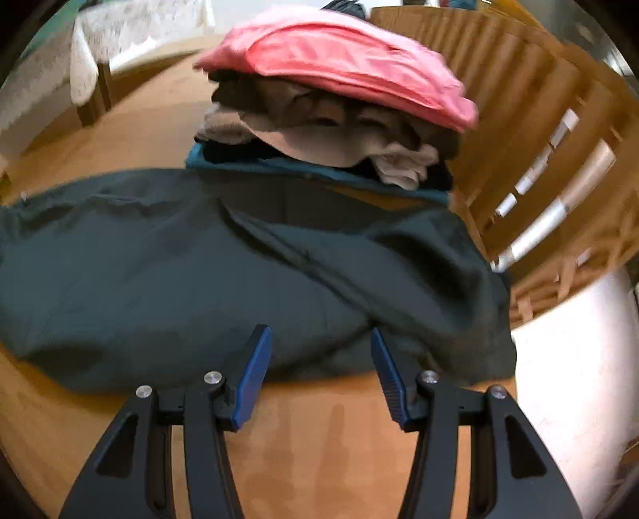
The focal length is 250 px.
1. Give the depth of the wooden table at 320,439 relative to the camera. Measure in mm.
126
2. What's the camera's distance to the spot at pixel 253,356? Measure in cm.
9.1
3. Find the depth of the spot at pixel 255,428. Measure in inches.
4.9
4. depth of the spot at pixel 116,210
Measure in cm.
18.2
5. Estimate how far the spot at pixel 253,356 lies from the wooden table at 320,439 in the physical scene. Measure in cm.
8.5
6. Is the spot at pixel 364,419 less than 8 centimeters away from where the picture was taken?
No.
